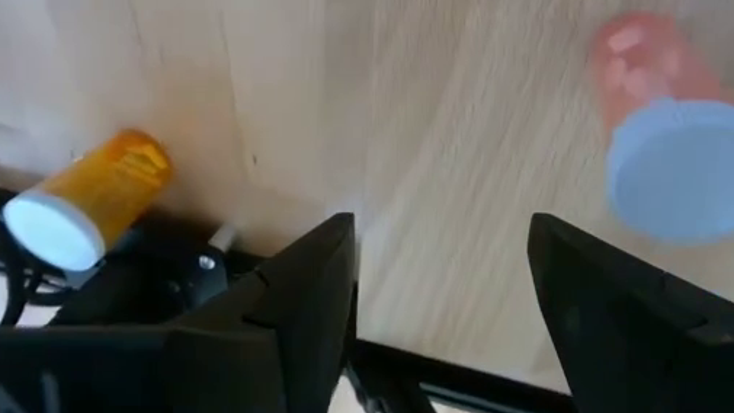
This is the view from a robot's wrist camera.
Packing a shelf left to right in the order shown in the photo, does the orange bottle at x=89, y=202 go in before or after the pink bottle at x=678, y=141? before
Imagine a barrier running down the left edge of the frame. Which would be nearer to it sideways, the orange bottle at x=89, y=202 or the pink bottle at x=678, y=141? the orange bottle
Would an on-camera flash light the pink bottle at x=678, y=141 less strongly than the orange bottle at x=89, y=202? no
